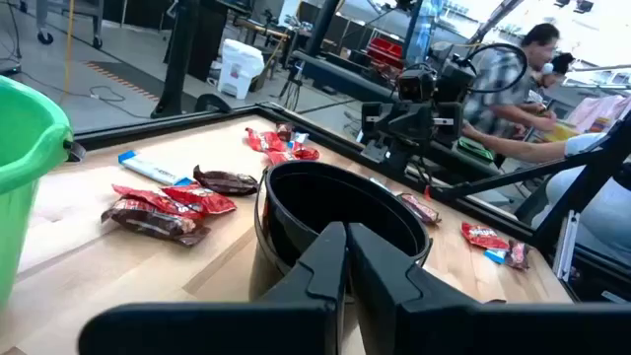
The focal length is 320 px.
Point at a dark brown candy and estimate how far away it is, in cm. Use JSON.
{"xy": [136, 215], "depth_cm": 30.4}
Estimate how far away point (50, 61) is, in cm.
281.7
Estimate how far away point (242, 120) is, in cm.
72.1
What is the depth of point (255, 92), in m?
4.56
